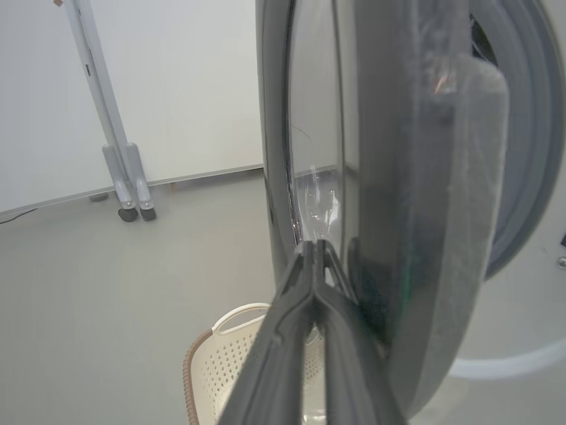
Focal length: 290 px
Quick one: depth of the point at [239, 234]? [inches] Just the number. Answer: 38.6
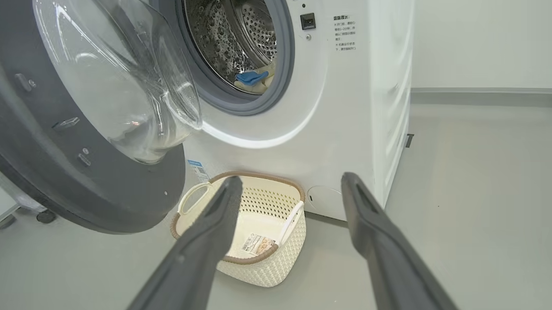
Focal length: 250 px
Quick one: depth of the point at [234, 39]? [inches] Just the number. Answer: 26.6
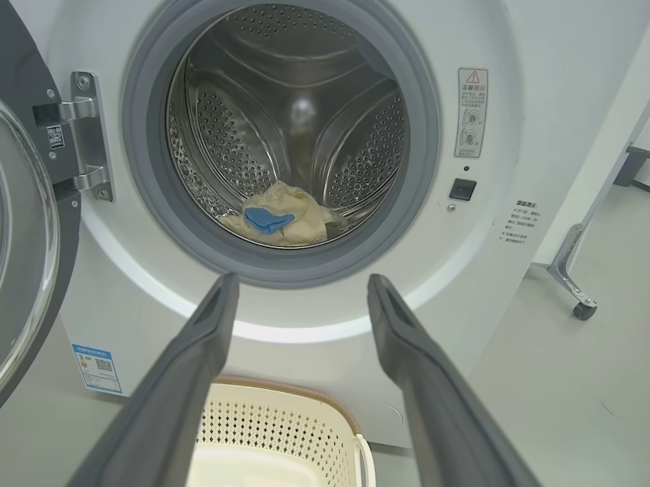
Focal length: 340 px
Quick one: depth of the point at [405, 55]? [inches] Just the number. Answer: 11.0
